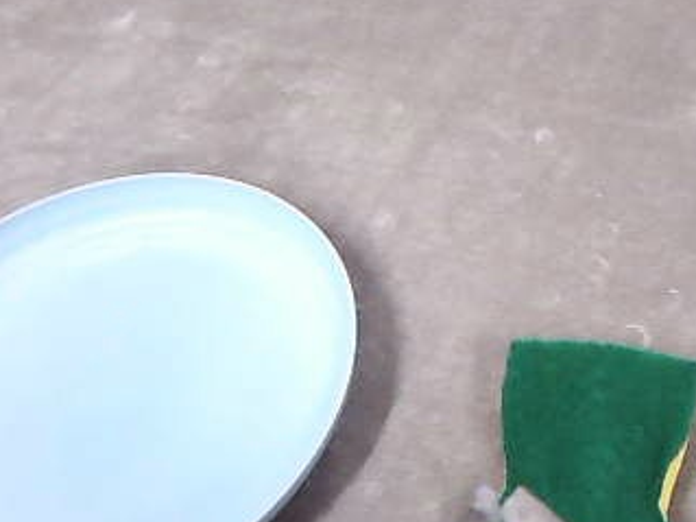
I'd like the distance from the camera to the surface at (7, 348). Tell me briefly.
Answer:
Approximately 42.3 centimeters.
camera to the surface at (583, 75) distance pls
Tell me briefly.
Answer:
46.7 centimeters from the camera.
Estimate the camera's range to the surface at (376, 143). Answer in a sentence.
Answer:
I'd say 46.6 centimeters.
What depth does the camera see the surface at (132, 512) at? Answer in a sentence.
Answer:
The depth is 36.2 centimeters.
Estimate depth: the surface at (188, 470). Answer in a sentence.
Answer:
The depth is 36.8 centimeters.
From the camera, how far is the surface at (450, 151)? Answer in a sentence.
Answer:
It's 45.3 centimeters away.
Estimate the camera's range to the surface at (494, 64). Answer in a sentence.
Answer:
It's about 48.4 centimeters away.
